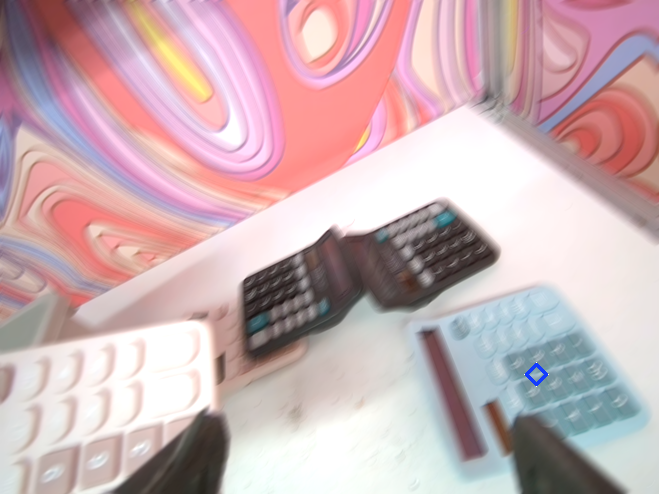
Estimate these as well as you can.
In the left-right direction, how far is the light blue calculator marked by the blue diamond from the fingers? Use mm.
About 130 millimeters to the right, I think.
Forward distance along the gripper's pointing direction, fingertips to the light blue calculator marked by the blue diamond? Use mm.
Approx. 114 millimeters.
